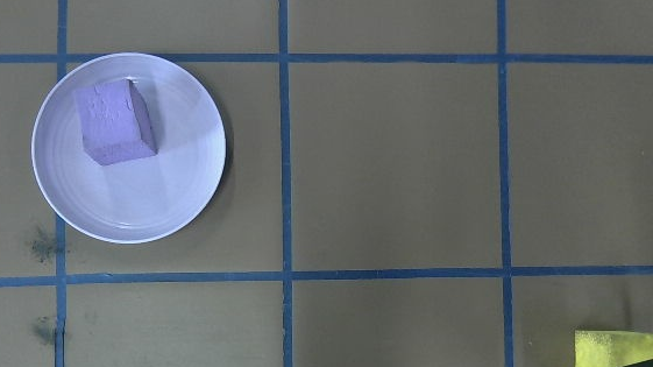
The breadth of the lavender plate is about 7.9 inches.
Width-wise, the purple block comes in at 2.7 inches.
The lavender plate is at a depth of 22.7 inches.
